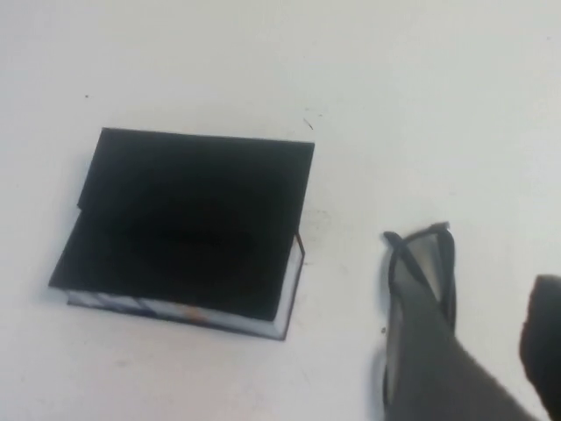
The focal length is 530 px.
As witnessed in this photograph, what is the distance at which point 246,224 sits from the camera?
36.2 centimetres

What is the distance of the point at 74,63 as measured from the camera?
0.541 meters

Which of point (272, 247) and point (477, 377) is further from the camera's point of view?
point (272, 247)

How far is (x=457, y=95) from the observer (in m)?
0.427

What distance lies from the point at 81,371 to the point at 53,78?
306 mm

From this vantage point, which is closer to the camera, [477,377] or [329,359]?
[477,377]

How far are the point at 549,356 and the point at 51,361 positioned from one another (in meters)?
0.367

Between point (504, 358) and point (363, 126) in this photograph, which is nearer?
point (504, 358)

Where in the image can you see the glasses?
(429, 250)

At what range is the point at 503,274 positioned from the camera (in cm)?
34.9

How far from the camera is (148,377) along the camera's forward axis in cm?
36.8

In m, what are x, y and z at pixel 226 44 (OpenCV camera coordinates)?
(-0.050, -0.169, 0.508)

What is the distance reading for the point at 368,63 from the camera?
462 mm

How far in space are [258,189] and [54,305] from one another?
18.6 cm

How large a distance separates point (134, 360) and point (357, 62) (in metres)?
0.304

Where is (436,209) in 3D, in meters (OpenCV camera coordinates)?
(0.113, -0.009, 0.382)

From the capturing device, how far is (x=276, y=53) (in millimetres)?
489

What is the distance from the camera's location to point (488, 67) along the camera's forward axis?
433 millimetres
